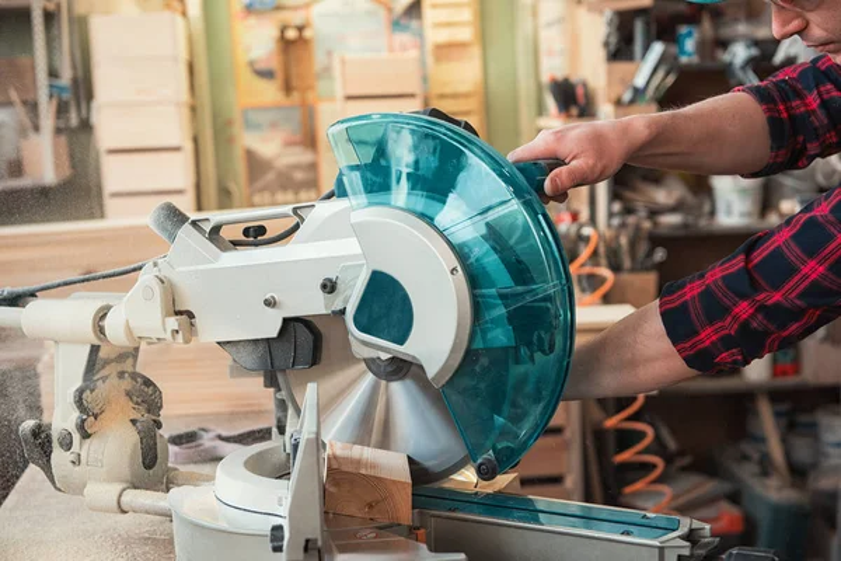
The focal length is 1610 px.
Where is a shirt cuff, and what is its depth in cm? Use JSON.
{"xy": [697, 326], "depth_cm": 169.2}
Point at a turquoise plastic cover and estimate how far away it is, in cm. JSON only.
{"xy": [488, 260], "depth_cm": 159.5}
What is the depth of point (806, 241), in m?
1.65
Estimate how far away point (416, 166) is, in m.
1.60
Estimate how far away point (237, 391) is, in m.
2.23
